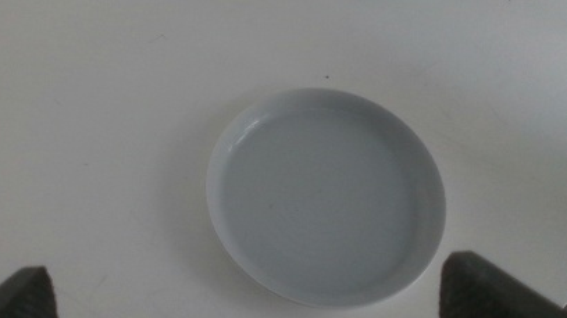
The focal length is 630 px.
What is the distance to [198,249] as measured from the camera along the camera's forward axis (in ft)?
1.57

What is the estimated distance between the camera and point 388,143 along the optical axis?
0.55 metres

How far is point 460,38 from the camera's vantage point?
0.62m

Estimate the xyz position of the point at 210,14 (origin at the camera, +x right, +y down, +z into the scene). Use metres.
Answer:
(-0.071, -0.141, 0.608)

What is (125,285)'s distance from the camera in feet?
1.50

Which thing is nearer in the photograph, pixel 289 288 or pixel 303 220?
pixel 289 288

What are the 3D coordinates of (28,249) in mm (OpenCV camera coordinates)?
(-192, 68, 464)

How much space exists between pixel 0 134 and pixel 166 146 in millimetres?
138

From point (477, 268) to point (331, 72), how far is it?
0.49m

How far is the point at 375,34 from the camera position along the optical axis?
2.021ft

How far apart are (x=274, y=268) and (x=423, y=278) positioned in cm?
11.4

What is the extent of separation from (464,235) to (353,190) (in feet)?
0.30

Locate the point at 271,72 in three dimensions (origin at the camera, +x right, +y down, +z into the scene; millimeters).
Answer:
(-11, -80, 580)

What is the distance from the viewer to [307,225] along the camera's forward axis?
1.614 feet

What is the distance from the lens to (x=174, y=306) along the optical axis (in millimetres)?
455

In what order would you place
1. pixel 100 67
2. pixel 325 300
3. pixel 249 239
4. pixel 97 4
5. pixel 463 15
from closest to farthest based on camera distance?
pixel 325 300 < pixel 249 239 < pixel 100 67 < pixel 97 4 < pixel 463 15

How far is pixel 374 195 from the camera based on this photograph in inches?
20.29

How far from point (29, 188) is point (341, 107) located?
0.27m

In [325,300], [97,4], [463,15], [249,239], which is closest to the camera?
[325,300]

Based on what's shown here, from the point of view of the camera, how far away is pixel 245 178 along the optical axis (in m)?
0.51

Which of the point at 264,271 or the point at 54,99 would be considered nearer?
the point at 264,271

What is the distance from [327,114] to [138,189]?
17.7 centimetres

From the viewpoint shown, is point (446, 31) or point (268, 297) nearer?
point (268, 297)
